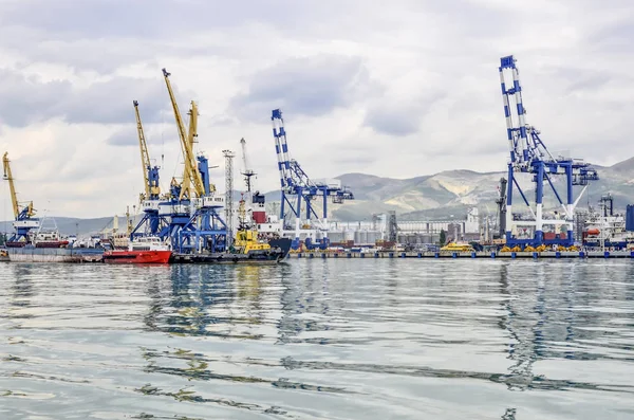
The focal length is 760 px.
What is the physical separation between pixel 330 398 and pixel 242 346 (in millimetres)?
8182

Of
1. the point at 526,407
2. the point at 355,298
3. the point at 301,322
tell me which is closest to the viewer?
the point at 526,407

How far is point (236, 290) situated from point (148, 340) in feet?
87.1

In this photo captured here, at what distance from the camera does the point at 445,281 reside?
202 ft

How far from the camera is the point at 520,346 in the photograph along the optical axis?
23828 mm

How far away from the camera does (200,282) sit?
62.6m

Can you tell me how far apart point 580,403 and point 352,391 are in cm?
487

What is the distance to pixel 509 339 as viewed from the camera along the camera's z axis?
2553 cm

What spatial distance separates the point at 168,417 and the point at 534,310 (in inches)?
960

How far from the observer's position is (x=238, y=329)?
28.8 metres

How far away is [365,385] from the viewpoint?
1783 centimetres

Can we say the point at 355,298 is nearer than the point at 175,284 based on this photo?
Yes

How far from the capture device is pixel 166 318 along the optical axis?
33094mm

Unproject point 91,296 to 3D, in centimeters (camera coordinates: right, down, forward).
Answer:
(-1404, 539, 4750)

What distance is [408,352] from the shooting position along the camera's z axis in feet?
73.9

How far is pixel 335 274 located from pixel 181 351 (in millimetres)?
56252

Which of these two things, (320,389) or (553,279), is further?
(553,279)

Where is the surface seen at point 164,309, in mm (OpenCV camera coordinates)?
(-7595, 4941, 37969)

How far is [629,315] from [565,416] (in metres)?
19.9

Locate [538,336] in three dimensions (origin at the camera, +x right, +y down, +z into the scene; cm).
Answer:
(757, 433, 2609)

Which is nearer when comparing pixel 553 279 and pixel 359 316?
pixel 359 316

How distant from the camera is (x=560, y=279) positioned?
210 ft

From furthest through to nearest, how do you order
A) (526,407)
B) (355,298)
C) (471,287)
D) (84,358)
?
(471,287)
(355,298)
(84,358)
(526,407)
